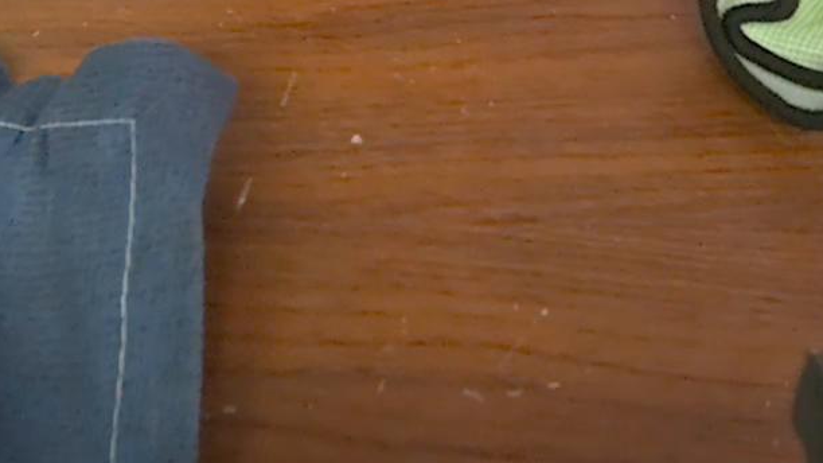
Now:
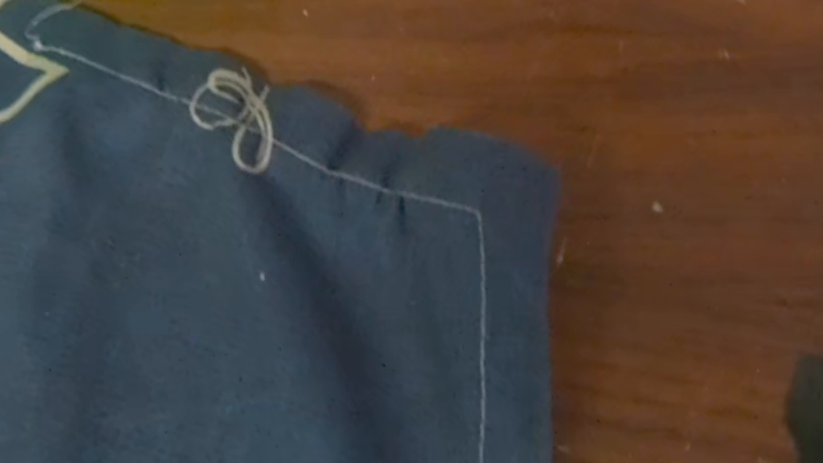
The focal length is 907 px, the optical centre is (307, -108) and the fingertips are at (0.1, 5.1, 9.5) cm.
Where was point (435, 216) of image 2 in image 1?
[83, 140]
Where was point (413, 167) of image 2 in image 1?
[63, 94]
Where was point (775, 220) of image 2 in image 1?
[482, 141]
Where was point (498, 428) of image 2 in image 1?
[137, 379]
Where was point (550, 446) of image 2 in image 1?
[202, 395]
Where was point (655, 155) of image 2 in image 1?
[356, 89]
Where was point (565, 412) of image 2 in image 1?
[236, 365]
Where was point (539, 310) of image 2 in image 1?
[196, 221]
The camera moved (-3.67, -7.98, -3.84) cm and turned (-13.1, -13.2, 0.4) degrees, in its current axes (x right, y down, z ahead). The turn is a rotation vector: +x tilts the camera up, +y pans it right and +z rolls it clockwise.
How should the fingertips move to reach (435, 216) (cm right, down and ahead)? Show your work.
Same point in image 1: (83, 140)
Lens distortion: small
With the camera's turn undone = (83, 140) rotated by (13.1, 13.2, -0.4) degrees = (302, -77)
Disparity in y = -77 − 216 = -293 px
Pixels from centre = -77 − (-108) = 31 px
Depth = (focal length × move down − pixels from centre × move ahead) / disparity = (907 × (-7.98) − 31 × (-3.84)) / (-293) = (-7237.86 − (-119.04)) / (-293) = -7118.82 / (-293) = 24.3 cm
Right of the camera ≈ 3.4 cm
Down from the camera ≈ 8.1 cm
From the fingertips = (right, down, depth) − fingertips = (3.4, 8.1, 24.3) − (0.1, 5.1, 9.5) = (3.3, 3.0, 14.8) cm
Is that point where the fingertips would close? no
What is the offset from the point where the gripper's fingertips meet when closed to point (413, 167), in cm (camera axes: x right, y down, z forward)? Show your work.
Same point in image 1: (63, 94)
Lens distortion: small
With the camera's turn undone = (63, 94) rotated by (13.1, 13.2, -0.4) degrees = (282, -120)
Disparity in y = -120 − 167 = -287 px
Pixels from centre = -120 − (-108) = -12 px
Depth = (focal length × move down − pixels from centre × move ahead) / disparity = (907 × (-7.98) − (-12) × (-3.84)) / (-287) = (-7237.86 − 46.08) / (-287) = -7283.94 / (-287) = 25.4 cm
Right of the camera ≈ 3.0 cm
Down from the camera ≈ 7.2 cm
From the fingertips = (right, down, depth) − fingertips = (3.0, 7.2, 25.4) − (0.1, 5.1, 9.5) = (2.9, 2.1, 15.9) cm
Is that point where the fingertips would close? no
